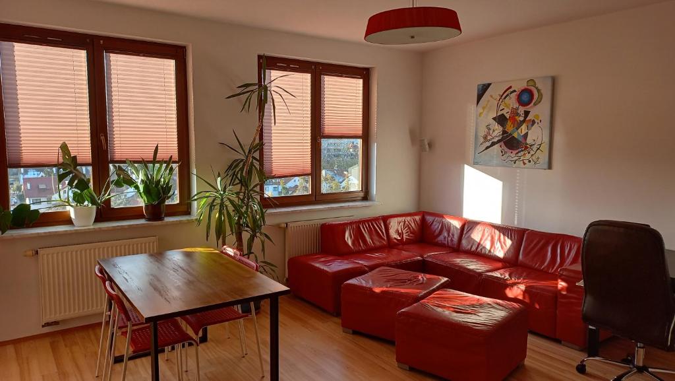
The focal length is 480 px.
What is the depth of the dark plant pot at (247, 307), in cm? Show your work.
Edge pixels: (240, 309), (262, 305)
True size: about 21.4 cm
Size in pixels = sqrt((262 - 240)^2 + (309 - 305)^2) = 22 px
Distance from the camera = focal length * true size / size in pixels = 480 * 21.4 / 22 = 466.9 cm
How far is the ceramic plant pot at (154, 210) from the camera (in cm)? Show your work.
Edge pixels: (143, 211), (165, 211)
True size: about 20.6 cm
Size in pixels = 165 - 143 = 22 px
Distance from the camera = focal length * true size / size in pixels = 480 * 20.6 / 22 = 449.5 cm
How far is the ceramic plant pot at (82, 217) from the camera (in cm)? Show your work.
Edge pixels: (69, 215), (95, 215)
True size: about 22.7 cm
Size in pixels = 95 - 69 = 26 px
Distance from the camera = focal length * true size / size in pixels = 480 * 22.7 / 26 = 419.1 cm
